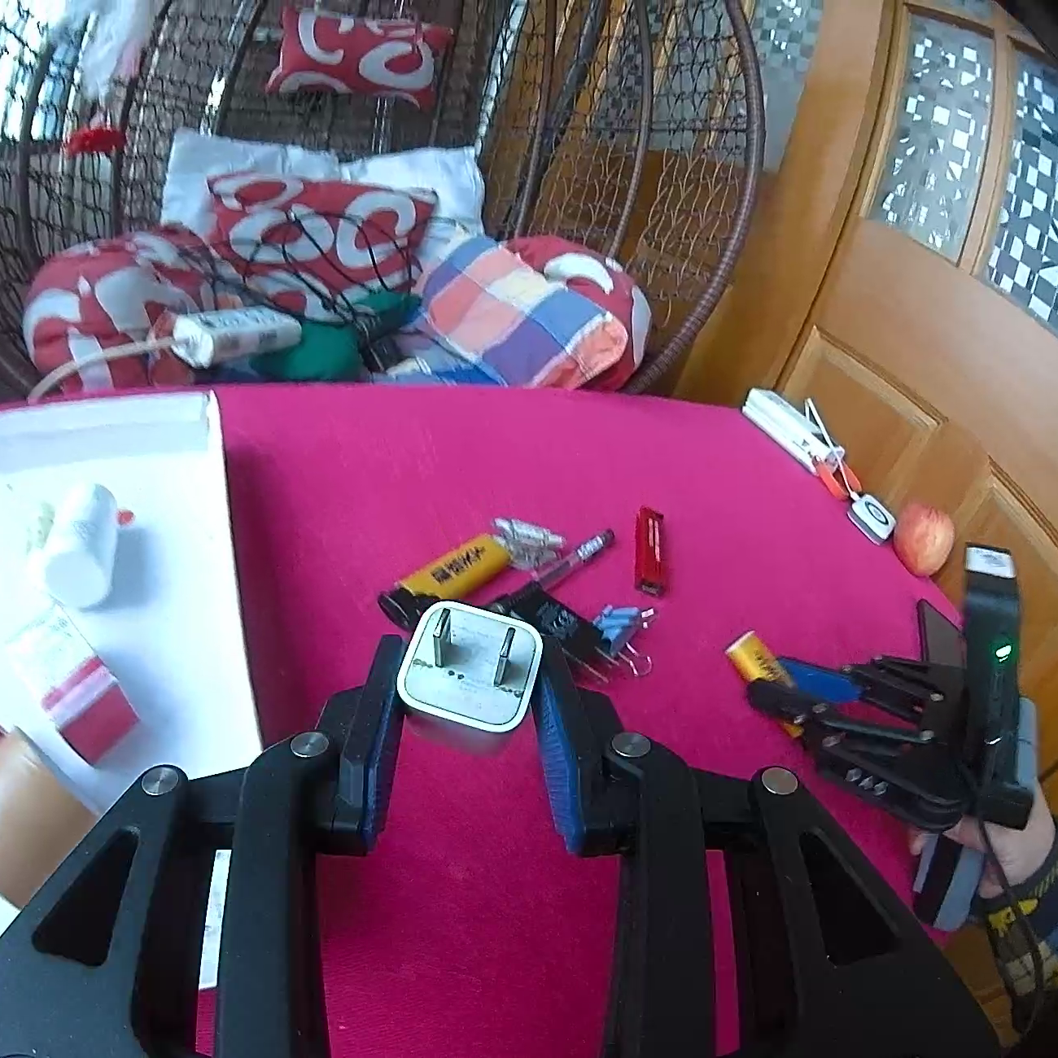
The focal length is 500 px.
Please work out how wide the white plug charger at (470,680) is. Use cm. That'd be about 2.7 centimetres.
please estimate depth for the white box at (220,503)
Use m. 0.215 metres from the camera.
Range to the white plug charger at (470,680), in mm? 98 millimetres from the camera.
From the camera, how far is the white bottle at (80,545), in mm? Roughly 170 millimetres.
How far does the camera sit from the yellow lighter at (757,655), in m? Estimated at 0.241 metres.
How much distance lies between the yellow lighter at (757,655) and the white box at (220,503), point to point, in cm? Somewhere around 29.1 centimetres.
